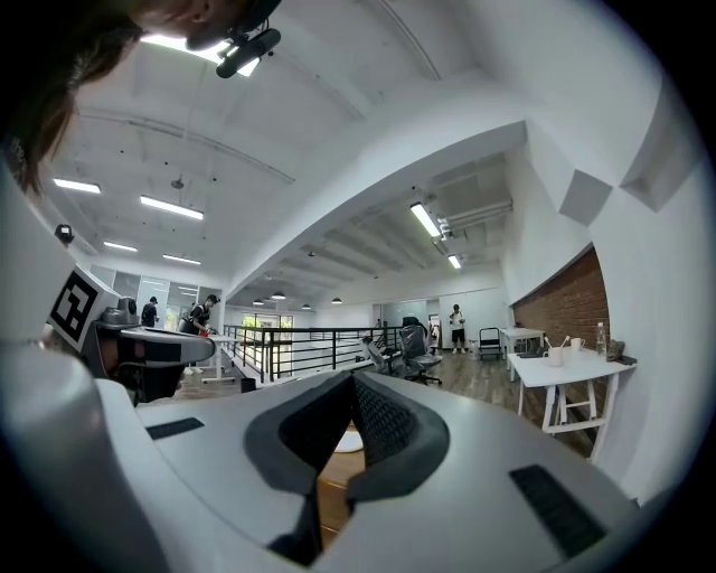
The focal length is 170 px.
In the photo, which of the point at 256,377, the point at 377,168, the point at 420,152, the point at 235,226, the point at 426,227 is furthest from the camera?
the point at 235,226

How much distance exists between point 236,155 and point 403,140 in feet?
7.703

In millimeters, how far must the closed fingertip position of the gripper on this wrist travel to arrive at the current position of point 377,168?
1558

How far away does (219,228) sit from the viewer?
3897 mm

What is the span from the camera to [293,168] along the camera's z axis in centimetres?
227.6

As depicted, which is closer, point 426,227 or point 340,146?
point 340,146

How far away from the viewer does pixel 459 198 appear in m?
2.669

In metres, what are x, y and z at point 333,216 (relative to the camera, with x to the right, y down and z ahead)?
(-0.201, -0.753, 1.636)

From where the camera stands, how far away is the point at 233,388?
6.908 ft

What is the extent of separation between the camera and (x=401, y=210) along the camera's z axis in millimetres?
3400

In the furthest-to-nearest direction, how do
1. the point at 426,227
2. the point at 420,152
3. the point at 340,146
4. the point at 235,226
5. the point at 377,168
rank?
the point at 235,226 → the point at 426,227 → the point at 340,146 → the point at 377,168 → the point at 420,152

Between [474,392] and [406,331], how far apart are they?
1492 mm

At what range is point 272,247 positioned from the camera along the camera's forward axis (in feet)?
8.418

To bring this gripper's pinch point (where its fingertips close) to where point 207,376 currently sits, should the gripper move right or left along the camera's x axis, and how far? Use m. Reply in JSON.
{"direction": "left", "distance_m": 2.717}

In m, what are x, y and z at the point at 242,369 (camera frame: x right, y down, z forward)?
(-2.254, 1.617, 2.863)

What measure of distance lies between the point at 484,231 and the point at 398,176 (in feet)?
11.800

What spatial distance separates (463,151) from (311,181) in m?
1.859

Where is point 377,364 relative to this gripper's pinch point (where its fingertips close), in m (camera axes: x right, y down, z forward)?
(0.490, 1.443, 3.106)

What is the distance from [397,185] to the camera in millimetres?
1221

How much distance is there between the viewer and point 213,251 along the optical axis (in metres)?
5.074

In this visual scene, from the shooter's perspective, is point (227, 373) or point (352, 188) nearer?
point (352, 188)

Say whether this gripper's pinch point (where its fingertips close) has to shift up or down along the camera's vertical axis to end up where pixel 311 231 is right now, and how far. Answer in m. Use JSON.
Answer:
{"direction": "up", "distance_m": 0.748}

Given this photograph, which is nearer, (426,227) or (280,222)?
(280,222)

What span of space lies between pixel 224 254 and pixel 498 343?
897.5 centimetres

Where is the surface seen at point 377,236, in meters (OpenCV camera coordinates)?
(0.625, -1.393, 4.255)

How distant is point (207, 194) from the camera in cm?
261.8

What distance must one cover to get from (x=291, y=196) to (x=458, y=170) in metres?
2.675
